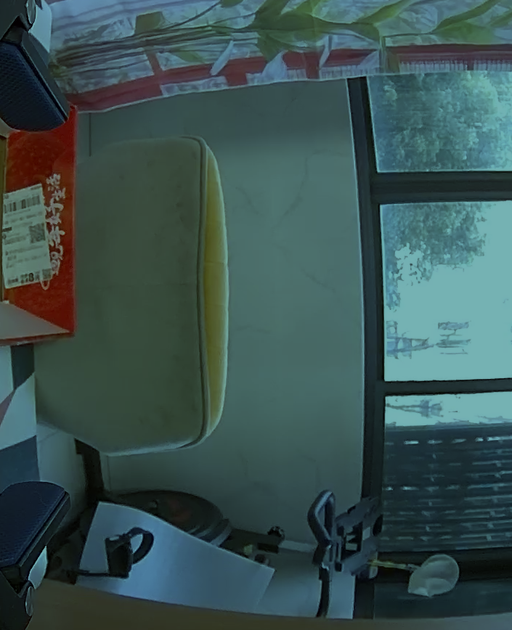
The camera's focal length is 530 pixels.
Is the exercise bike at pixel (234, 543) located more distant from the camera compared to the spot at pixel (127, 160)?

yes

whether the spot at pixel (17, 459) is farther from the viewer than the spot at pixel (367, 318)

no

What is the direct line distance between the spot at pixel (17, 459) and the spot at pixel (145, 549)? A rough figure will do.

2 ft

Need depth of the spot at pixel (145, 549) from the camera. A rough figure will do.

4 ft

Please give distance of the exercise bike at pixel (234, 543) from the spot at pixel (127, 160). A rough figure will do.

4 ft

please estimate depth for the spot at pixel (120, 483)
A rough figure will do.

7 ft

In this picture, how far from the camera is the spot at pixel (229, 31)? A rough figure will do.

3 ft

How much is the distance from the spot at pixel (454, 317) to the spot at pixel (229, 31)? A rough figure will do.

5 ft

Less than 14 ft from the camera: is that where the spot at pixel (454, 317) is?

yes

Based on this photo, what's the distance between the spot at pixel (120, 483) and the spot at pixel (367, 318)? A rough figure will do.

4 ft

